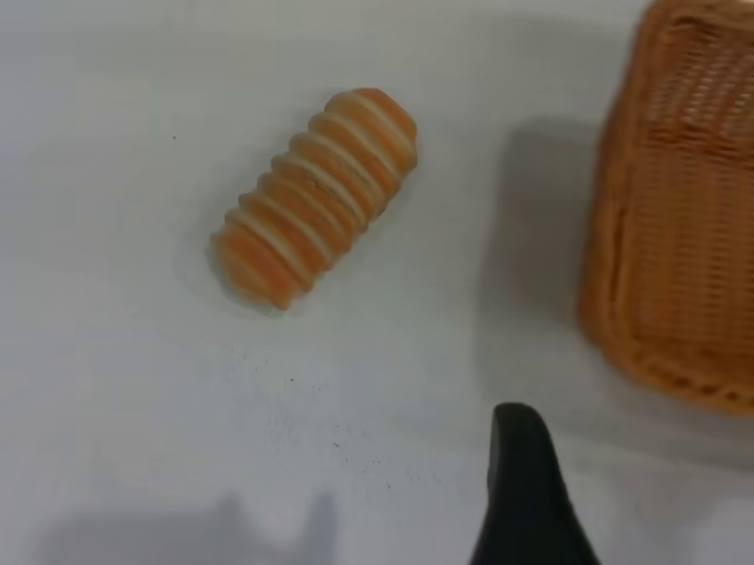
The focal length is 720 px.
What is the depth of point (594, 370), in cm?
37.7
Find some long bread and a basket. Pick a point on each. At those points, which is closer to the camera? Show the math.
Long bread: pixel (315, 194), depth: about 31.4 cm
Basket: pixel (679, 212), depth: about 40.9 cm
Depths: 31.4 < 40.9
Answer: long bread
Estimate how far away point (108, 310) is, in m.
0.334
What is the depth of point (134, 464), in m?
0.312
